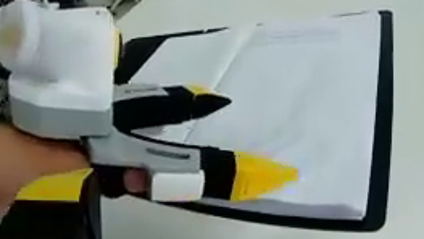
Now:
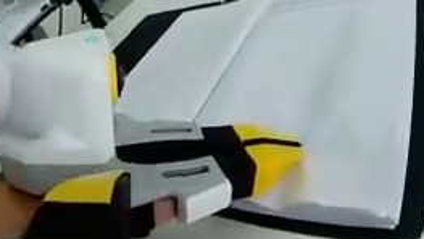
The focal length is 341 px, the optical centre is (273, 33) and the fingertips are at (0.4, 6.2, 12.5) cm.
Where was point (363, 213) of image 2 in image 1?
[332, 208]
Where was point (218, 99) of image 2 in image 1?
[206, 121]
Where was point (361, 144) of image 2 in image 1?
[331, 156]
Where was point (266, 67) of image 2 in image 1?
[248, 92]
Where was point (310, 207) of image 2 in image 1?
[288, 205]
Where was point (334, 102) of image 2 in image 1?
[307, 122]
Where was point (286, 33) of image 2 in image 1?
[265, 63]
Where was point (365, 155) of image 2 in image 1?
[334, 164]
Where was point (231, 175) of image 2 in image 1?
[207, 170]
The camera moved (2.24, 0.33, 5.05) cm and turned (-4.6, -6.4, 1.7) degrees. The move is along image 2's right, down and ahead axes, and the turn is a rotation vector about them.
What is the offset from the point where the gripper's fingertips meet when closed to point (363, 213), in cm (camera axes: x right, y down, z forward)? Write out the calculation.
In image 1: (332, 208)
Lens distortion: large, but it has little effect on this depth
Corrected for the turn = (332, 208) rotated by (4.6, 6.4, -1.7) degrees = (374, 176)
Parallax in y = 176 − 213 = -37 px
Pixels from centre = 176 − 33 = 143 px
Depth = (focal length × move down − pixels from centre × move ahead) / parallax = (341 × 0.33 − 143 × 5.05) / (-37) = (112.53 − 722.15) / (-37) = -609.62 / (-37) = 16.5 cm
Right of the camera ≈ 5.0 cm
Down from the camera ≈ 9.9 cm
From the fingertips = (right, down, depth) − fingertips = (5.0, 9.9, 16.5) − (0.4, 6.2, 12.5) = (4.6, 3.7, 4.0) cm
Would closing now pinch that exact spot? no
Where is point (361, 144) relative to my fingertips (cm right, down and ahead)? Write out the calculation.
In image 1: (331, 156)
Lens distortion: too large to triangulate
Depth ≈ 21.3 cm
Right of the camera ≈ 5.9 cm
Down from the camera ≈ 7.4 cm
From the fingertips = (right, down, depth) − fingertips = (5.9, 7.4, 21.3) − (0.4, 6.2, 12.5) = (5.5, 1.2, 8.8) cm
Would closing now pinch that exact spot? no
